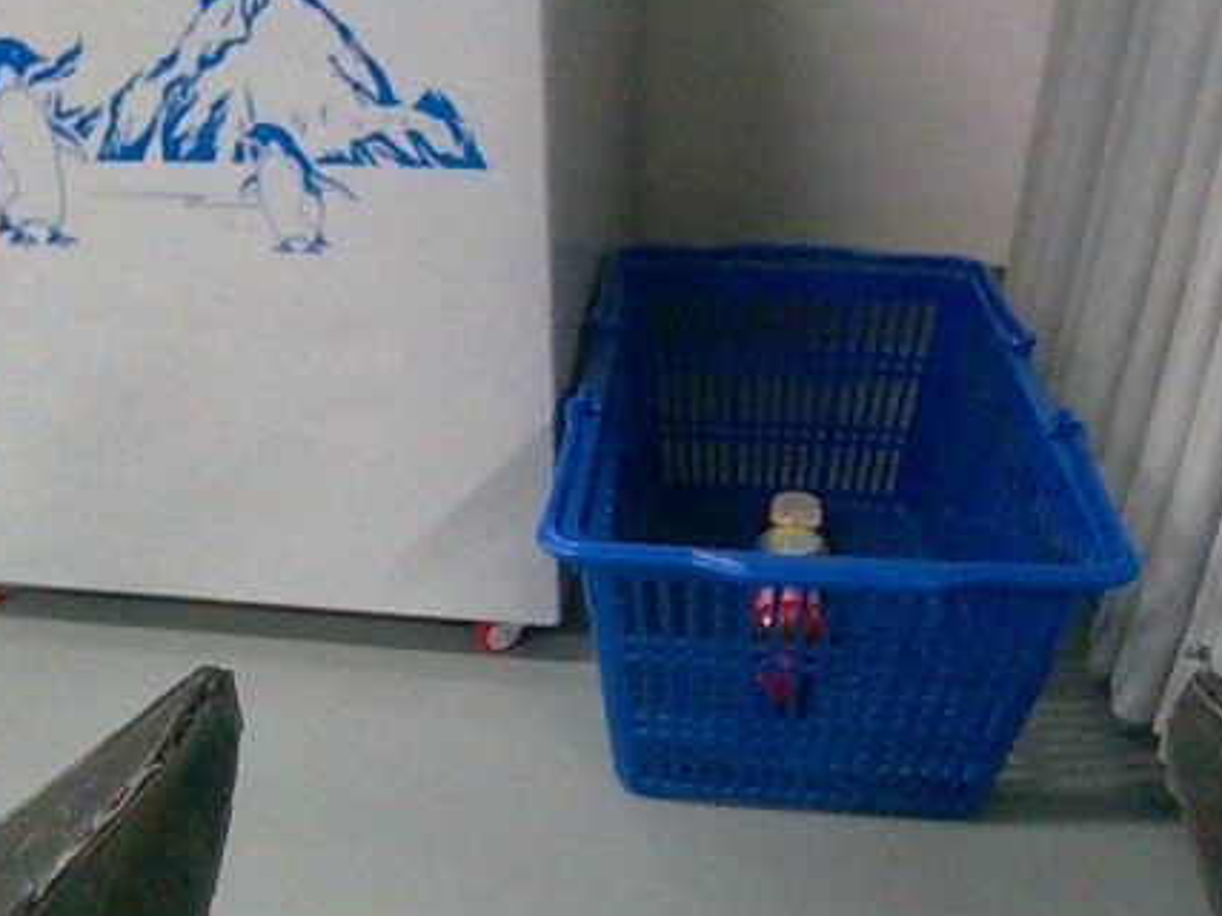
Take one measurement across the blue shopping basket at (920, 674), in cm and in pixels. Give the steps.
Actual size ≈ 33.1 cm
Opposite edges: (549, 508), (1134, 553)
Apparent size = √((1134 − 549)² + (553 − 508)²) = 587 px
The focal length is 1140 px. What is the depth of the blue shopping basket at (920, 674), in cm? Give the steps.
Depth = focal length × actual size ÷ apparent size = 1140 × 33.1 ÷ 587 = 64.3 cm
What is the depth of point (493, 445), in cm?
80.5
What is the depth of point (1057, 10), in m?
1.02
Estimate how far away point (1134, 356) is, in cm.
85.2
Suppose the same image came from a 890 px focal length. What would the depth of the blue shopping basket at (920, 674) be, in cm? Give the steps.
Depth = focal length × actual size ÷ apparent size = 890 × 33.1 ÷ 587 = 50.2 cm
